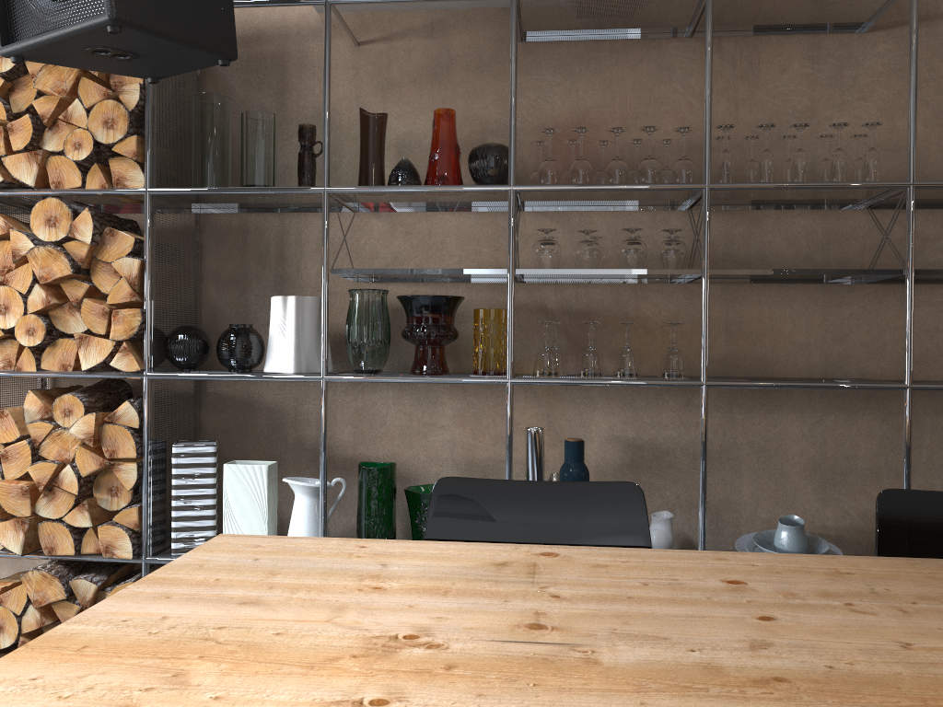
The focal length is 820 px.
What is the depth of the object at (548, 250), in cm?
249.3
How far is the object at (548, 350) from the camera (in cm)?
250.5
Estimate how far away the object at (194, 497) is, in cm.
263.4
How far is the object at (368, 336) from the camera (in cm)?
257.5
